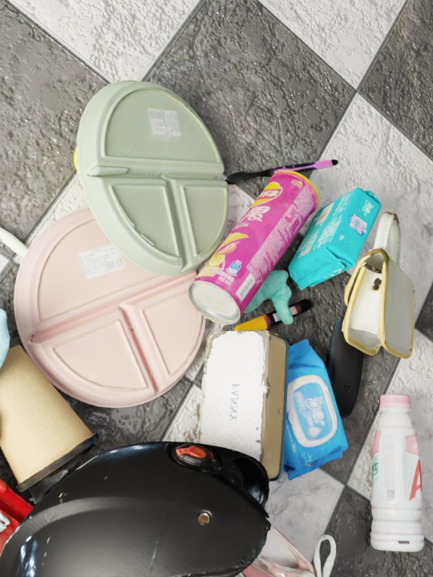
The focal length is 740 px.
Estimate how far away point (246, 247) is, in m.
0.855
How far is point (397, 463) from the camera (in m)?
0.925
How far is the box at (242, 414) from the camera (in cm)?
84.5
